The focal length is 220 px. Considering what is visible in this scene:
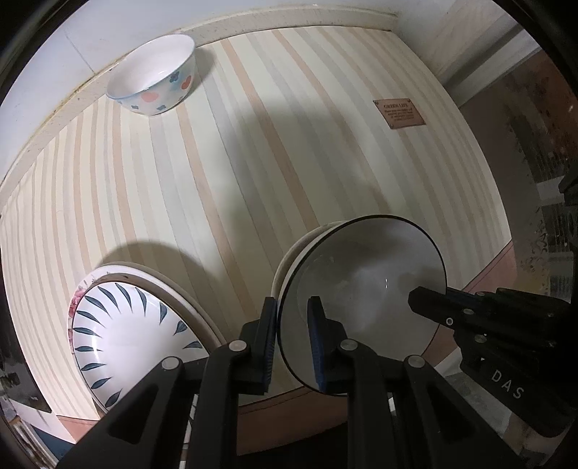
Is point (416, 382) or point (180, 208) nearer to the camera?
point (416, 382)

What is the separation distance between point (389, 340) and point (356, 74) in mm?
331

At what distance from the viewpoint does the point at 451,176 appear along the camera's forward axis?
0.245 m

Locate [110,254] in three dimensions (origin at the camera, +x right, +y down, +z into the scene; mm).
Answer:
(-208, 13, 194)

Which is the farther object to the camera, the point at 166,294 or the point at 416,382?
the point at 166,294

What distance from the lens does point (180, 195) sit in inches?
8.13

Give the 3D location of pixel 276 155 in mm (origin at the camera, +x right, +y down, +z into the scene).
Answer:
(-14, -93, 219)

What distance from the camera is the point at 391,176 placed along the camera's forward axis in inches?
9.16

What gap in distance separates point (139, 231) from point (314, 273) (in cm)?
19.0

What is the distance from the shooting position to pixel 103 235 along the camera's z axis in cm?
19.3

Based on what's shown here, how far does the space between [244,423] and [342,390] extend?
23.0 cm

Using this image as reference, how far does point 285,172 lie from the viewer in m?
0.219

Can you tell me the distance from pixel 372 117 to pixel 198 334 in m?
0.313

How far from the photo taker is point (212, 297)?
0.675ft

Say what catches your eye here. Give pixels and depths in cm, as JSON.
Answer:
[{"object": "brown label", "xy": [399, 113], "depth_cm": 24.1}, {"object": "striped tablecloth", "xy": [289, 144], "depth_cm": 22.1}]

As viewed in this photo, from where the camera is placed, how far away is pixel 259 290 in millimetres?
211

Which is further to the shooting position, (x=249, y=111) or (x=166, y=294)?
(x=249, y=111)

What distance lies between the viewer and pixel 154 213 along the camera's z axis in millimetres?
202
